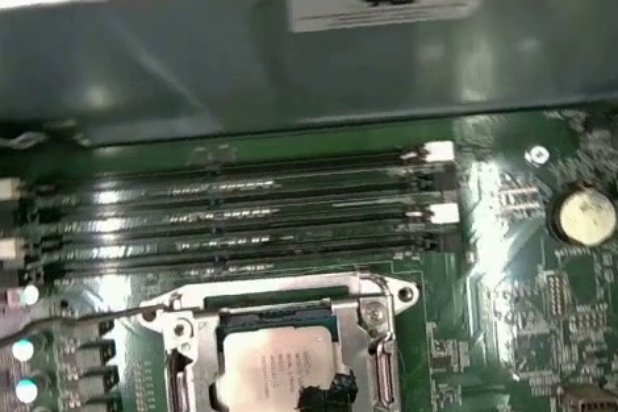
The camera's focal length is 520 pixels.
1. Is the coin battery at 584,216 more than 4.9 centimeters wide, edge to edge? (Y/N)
N
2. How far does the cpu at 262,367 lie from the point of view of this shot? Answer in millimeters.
185 millimeters
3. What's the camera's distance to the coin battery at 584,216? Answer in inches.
7.3 inches
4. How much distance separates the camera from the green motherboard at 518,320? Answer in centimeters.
19.2 centimeters
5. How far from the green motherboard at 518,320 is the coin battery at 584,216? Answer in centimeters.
4.4 centimeters
